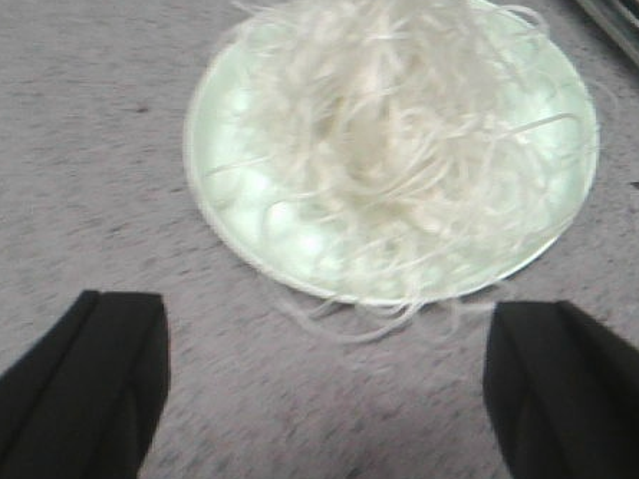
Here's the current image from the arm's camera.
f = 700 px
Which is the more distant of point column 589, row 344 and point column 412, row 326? Point column 412, row 326.
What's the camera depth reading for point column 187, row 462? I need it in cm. 26.5 cm.
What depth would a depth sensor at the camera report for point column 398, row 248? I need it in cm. 29.0 cm.
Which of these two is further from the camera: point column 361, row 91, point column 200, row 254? Point column 200, row 254.
